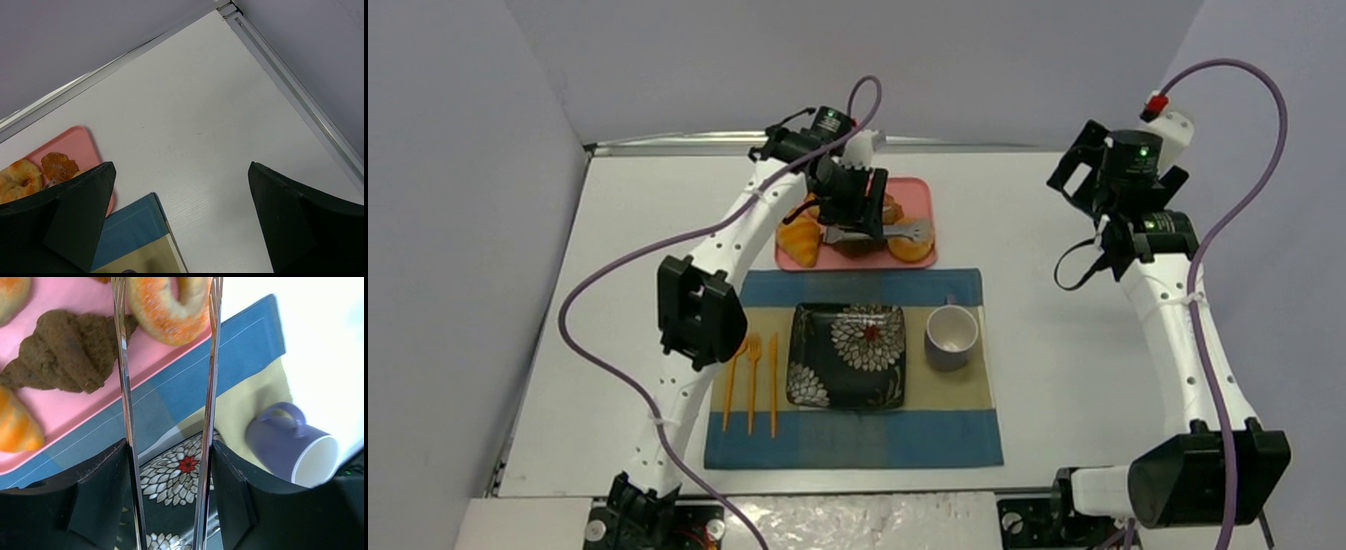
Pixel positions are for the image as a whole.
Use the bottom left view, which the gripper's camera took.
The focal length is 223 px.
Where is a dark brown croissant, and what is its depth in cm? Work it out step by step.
Position in the image: (62, 354)
Edges: (57, 388), (62, 309)
Size in pixels = sqrt((62 - 57)**2 + (388 - 309)**2) = 79 px
Physical size ~ 6.4 cm
Distance from the camera = focal length * physical size / size in pixels = 223 * 6.4 / 79 = 18.1 cm
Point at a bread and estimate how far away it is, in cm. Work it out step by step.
Position in the image: (170, 311)
Edges: (132, 311), (208, 311)
Size in pixels = 208 - 132 = 76 px
Physical size ~ 7.4 cm
Distance from the camera = focal length * physical size / size in pixels = 223 * 7.4 / 76 = 21.7 cm
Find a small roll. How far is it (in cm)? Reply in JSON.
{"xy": [10, 294], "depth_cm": 16.3}
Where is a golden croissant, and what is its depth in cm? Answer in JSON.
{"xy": [17, 422], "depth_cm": 18.9}
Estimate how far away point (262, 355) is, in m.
0.295
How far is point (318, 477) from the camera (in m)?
0.289
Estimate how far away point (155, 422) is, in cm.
26.9
